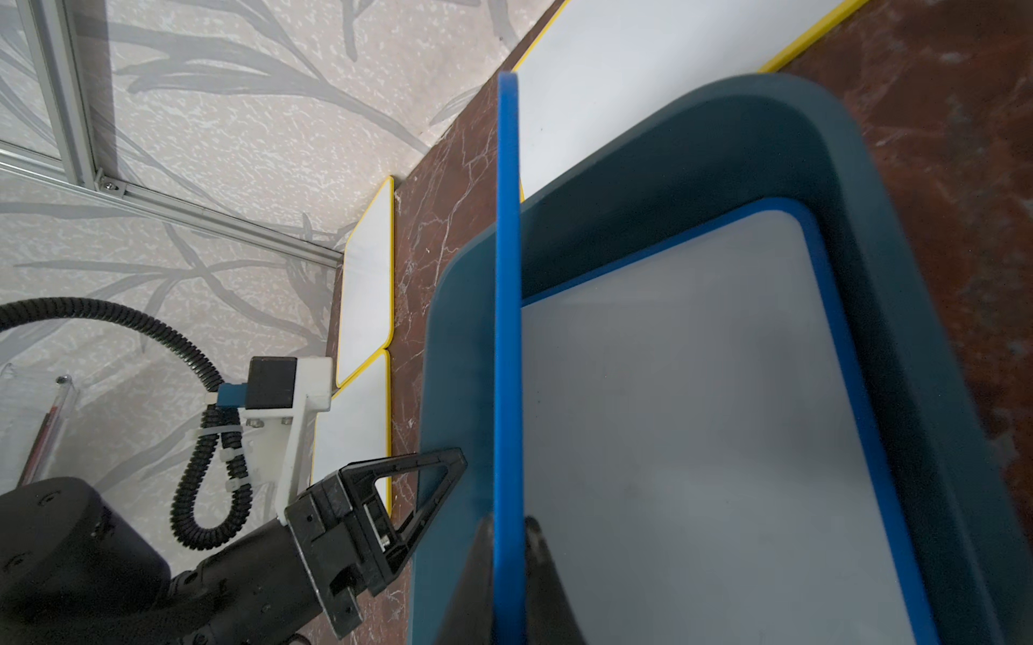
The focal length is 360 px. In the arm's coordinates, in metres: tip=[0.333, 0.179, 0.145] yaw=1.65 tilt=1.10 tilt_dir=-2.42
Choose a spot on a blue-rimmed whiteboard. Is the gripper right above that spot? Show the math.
Blue-rimmed whiteboard: at (712, 498)
Spot straight below the gripper: (706, 499)
Offset right in the image ≈ 0.003 m
Offset up in the image ≈ 0.001 m
Image right, in the arm's axes = (cos(yaw), sin(yaw)) = (cos(1.65), sin(1.65)) = (-0.079, 0.997)
Image up, in the arm's axes = (-sin(yaw), cos(yaw)) = (-0.997, -0.079)
Move = offset right * image right + offset up * image up = 0.003 * (-0.079, 0.997) + 0.001 * (-0.997, -0.079) = (-0.001, 0.003) m
Target = tip + move = (0.333, 0.179) + (-0.001, 0.003) = (0.332, 0.182) m
Distance to move = sqrt((-0.001)^2 + 0.003^2) = 0.003 m
Lined up (within 0.02 m)? 0.003 < 0.02, so yes
